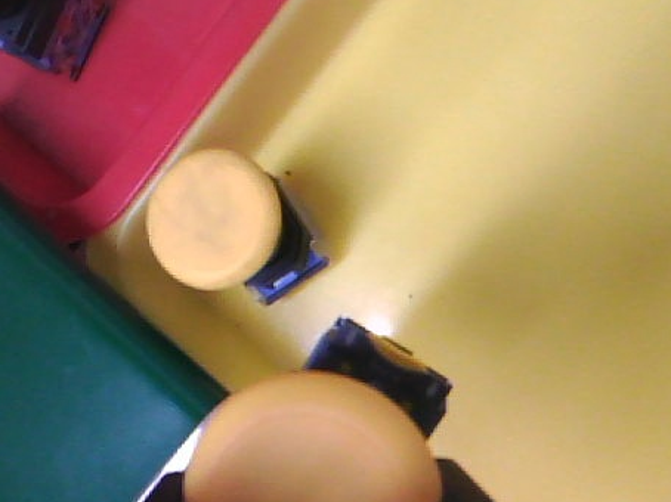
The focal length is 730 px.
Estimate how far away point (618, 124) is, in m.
0.25
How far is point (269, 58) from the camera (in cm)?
24.9
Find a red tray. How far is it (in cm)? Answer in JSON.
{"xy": [67, 145], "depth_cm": 28.7}
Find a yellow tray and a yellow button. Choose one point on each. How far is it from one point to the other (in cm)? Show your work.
Yellow tray: at (534, 172), depth ≈ 25.2 cm
Yellow button: at (212, 216), depth ≈ 19.8 cm
Offset in the image plane ≈ 10.7 cm
Depth offset = 25.2 - 19.8 = 5.4 cm
Total distance = sqrt(offset in the image plane^2 + depth offset^2) = sqrt(10.7^2 + 5.4^2) = 12.0 cm
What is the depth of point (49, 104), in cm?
28.9
